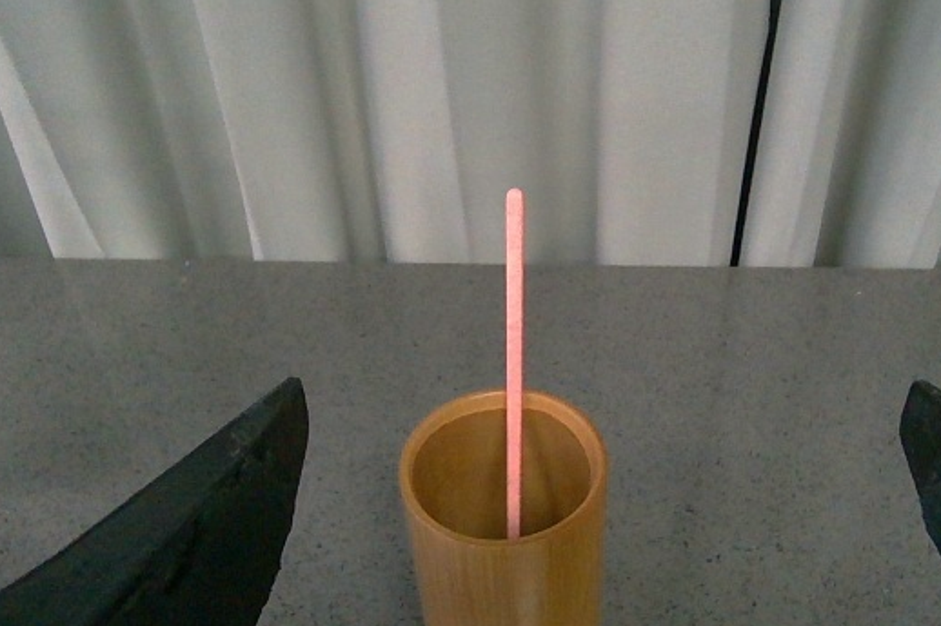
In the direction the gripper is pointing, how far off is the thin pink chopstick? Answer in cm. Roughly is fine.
18 centimeters
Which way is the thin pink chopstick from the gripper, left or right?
left
